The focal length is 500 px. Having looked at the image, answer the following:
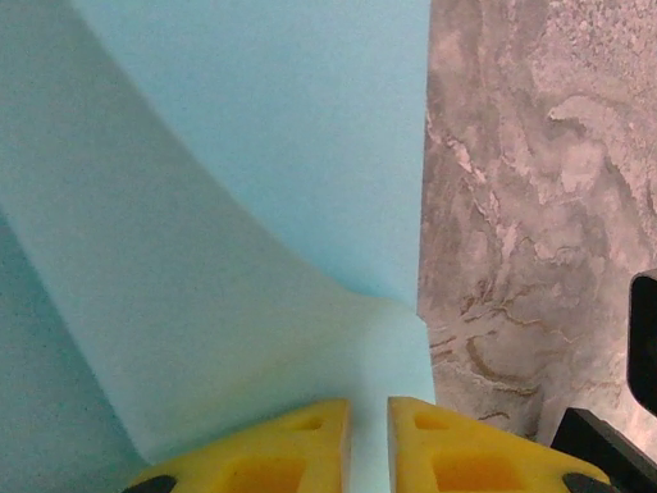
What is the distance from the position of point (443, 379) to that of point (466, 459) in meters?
0.054

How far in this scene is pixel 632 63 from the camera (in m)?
0.142

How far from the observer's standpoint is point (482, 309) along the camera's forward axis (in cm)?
12.6

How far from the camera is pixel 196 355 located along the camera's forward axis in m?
0.070

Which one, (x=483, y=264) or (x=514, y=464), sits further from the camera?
(x=483, y=264)

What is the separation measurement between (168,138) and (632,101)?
0.480 feet

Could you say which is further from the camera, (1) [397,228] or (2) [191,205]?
(1) [397,228]

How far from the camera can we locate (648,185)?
17.4 cm

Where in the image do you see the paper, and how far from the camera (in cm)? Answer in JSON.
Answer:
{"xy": [200, 185], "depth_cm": 6.4}

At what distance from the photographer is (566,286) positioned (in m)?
0.154

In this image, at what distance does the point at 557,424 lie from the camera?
0.179 meters

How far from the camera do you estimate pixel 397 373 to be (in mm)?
100

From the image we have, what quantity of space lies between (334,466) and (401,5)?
7.2 cm

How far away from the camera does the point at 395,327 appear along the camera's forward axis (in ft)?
0.316

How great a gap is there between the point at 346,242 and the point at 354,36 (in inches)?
1.27

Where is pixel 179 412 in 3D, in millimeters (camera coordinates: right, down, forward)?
(-20, 23, 71)

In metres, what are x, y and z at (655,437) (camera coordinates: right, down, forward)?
(0.190, 0.111, 0.281)

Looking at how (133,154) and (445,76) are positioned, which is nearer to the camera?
(133,154)
